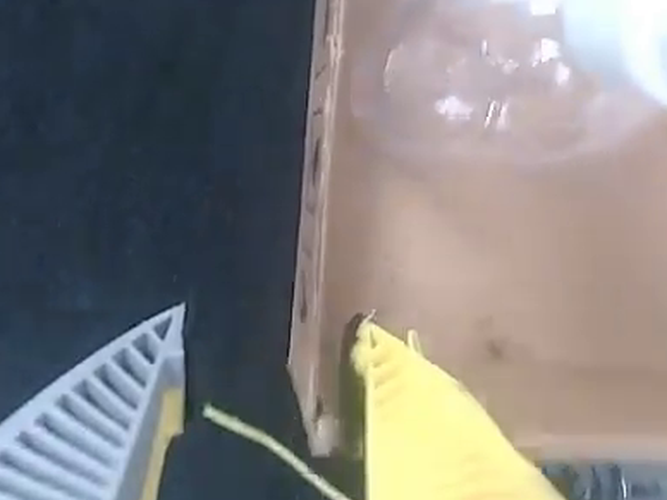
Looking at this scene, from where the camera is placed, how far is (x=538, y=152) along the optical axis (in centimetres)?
20.0

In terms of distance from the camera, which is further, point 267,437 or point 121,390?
point 267,437

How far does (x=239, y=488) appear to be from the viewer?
212 millimetres

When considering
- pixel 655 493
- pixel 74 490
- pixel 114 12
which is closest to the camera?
pixel 74 490

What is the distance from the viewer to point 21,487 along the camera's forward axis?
0.290 feet

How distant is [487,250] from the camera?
0.641 ft

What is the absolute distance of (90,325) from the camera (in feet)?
0.659

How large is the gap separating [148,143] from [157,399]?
0.335 ft

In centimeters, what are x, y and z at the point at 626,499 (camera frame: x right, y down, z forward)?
(7.9, 6.7, 22.3)

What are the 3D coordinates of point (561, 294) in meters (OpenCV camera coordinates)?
(0.056, 0.011, 0.199)

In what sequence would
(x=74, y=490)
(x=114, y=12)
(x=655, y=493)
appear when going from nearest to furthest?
(x=74, y=490) → (x=114, y=12) → (x=655, y=493)

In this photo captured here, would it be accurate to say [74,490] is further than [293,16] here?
No

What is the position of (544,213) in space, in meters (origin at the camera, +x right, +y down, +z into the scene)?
(0.053, -0.009, 0.203)

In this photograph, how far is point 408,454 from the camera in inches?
3.98

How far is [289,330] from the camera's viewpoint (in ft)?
0.683

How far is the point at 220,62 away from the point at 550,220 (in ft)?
0.306

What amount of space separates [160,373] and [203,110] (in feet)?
0.332

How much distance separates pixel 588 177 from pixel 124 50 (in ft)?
0.402

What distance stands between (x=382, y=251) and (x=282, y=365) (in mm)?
44

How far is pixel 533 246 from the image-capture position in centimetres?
20.0

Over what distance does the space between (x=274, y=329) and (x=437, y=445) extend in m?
0.109

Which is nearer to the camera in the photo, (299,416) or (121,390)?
(121,390)

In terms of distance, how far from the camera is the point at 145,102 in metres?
0.196
